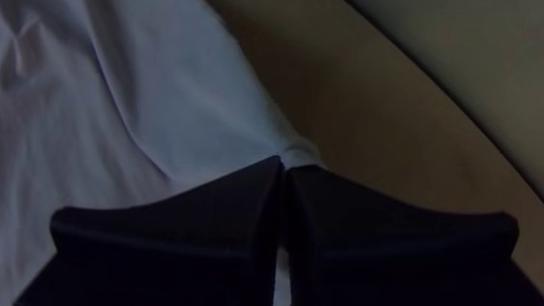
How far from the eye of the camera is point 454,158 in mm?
256

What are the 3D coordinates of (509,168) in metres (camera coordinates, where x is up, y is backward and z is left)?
(-0.028, -0.261, -0.225)

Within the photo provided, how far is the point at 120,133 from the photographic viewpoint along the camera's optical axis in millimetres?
229

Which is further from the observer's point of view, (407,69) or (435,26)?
(407,69)

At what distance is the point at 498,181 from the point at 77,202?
35.6cm

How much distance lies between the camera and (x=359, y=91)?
0.252m

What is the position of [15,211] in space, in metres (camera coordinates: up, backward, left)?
(-0.063, -0.213, 0.210)

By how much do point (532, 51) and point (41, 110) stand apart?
1.238ft

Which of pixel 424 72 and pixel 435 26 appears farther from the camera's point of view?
pixel 424 72

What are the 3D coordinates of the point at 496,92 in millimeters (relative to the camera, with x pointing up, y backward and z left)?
(42, -235, -192)

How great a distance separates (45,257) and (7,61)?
170 mm

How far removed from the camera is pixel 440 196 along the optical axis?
9.90 inches

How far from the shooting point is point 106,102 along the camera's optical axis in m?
0.229

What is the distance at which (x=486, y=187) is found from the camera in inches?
10.12

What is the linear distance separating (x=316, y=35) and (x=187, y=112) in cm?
11.9

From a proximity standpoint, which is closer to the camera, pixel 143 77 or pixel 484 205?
pixel 143 77

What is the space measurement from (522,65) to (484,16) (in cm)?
5.0

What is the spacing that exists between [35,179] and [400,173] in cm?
28.9

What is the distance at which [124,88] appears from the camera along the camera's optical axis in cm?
22.9

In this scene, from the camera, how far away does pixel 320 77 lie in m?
0.249

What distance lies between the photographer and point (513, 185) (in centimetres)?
26.1
